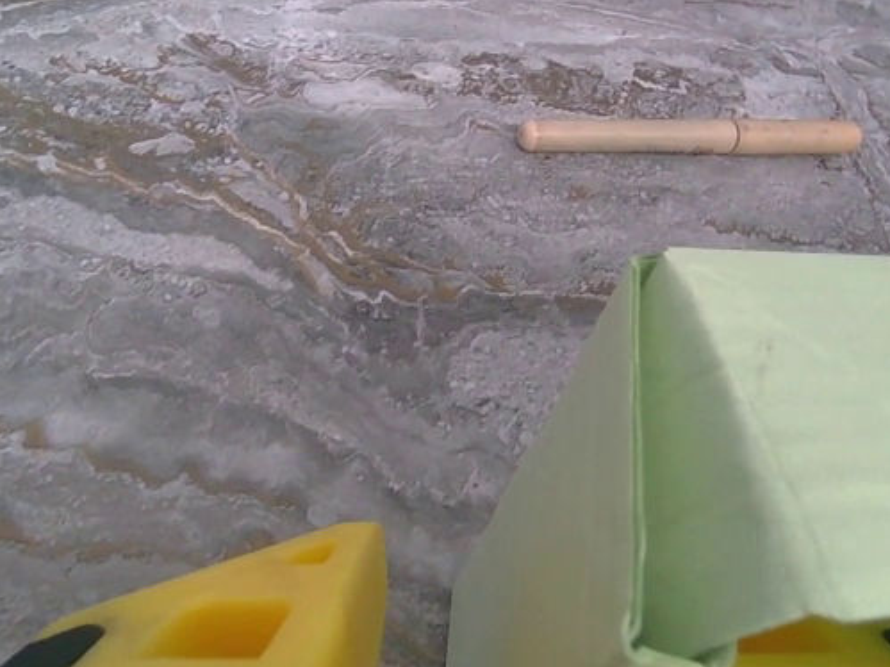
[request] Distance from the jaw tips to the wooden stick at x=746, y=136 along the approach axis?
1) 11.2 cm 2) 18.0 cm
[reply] 2
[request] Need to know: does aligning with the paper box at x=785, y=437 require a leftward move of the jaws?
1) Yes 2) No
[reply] 2
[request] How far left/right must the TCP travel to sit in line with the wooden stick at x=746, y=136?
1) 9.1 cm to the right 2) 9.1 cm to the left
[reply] 1
